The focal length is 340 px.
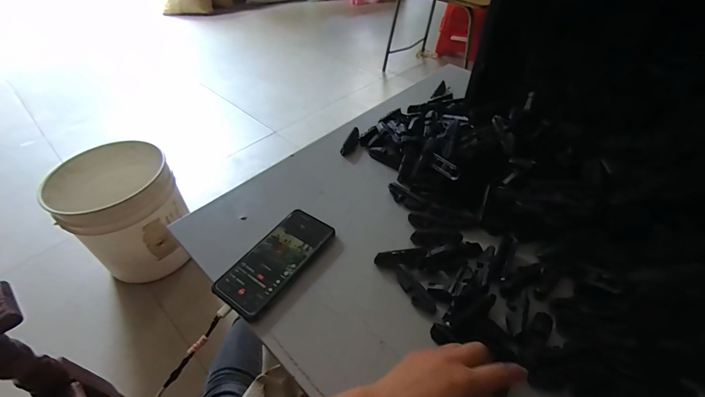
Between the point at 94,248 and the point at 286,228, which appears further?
the point at 94,248

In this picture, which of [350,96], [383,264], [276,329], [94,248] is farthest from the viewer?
[350,96]

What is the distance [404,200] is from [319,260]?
173 millimetres

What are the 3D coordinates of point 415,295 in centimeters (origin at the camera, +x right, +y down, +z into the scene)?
(8.1, 12.3, 43.2)

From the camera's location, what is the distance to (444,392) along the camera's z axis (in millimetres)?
286

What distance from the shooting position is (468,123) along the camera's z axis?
0.567 m

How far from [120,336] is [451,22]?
2463 mm

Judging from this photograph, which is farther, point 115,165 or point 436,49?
point 436,49

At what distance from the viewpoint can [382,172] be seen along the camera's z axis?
0.617 meters

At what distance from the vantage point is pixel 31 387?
21.98 inches

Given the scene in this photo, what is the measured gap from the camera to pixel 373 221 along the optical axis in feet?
1.738

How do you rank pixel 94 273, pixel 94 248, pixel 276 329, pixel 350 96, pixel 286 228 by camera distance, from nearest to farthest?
pixel 276 329 < pixel 286 228 < pixel 94 248 < pixel 94 273 < pixel 350 96

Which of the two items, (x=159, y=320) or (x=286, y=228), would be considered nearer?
(x=286, y=228)

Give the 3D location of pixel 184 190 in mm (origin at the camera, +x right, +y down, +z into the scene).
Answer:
(-1165, -54, 2342)

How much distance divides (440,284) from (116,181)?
1049 mm

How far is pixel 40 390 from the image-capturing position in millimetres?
577

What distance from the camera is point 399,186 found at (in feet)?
1.823

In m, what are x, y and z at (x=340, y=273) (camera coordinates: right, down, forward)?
(-0.016, 0.102, 0.459)

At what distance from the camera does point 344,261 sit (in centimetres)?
47.2

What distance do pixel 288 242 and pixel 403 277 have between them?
6.65 inches

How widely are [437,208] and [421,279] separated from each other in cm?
13.0

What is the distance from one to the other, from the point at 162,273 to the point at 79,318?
0.937 ft

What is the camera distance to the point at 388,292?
43.7 cm
